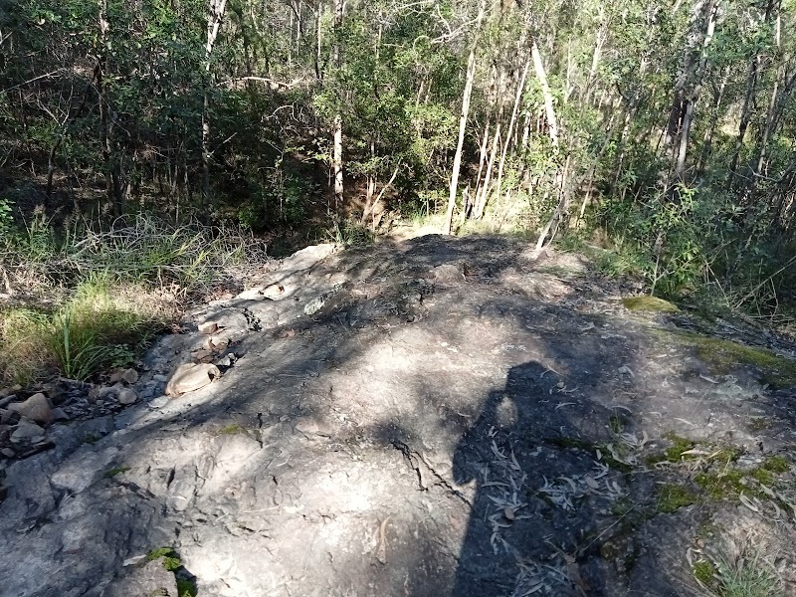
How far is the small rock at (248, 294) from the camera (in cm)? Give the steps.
Edge pixels: (235, 297), (265, 296)
Physical size ≈ 30.5 cm
Apparent size = √((265 - 235)² + (297 - 296)²) = 30 px
Focal length ≈ 510 px
Depth = focal length · physical size / apparent size = 510 · 30.5 / 30 = 518.5 cm
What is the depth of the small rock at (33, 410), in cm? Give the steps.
Edge pixels: (7, 408), (52, 408)
Physical size ≈ 25.9 cm
Apparent size = 52 - 7 = 45 px
Depth = focal length · physical size / apparent size = 510 · 25.9 / 45 = 293.5 cm
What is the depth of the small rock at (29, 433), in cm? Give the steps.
Edge pixels: (11, 433), (44, 433)
Physical size ≈ 18.3 cm
Apparent size = 44 - 11 = 33 px
Depth = focal length · physical size / apparent size = 510 · 18.3 / 33 = 282.8 cm
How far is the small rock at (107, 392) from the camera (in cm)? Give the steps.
Edge pixels: (89, 392), (122, 387)
Physical size ≈ 22.5 cm
Apparent size = √((122 - 89)² + (392 - 387)²) = 33 px
Depth = focal length · physical size / apparent size = 510 · 22.5 / 33 = 347.7 cm
